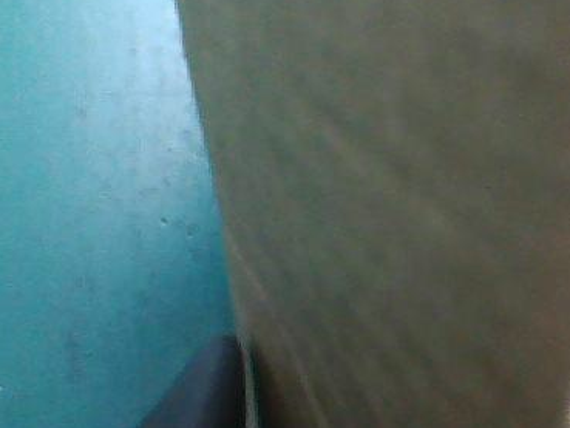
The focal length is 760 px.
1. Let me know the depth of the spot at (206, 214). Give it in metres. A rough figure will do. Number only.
0.26
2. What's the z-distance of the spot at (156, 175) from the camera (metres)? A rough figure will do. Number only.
0.26
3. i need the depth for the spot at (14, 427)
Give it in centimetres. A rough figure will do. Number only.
26
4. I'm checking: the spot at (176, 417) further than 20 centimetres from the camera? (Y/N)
N
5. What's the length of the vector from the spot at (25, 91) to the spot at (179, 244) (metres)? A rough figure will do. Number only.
0.07
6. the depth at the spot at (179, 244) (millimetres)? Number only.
259
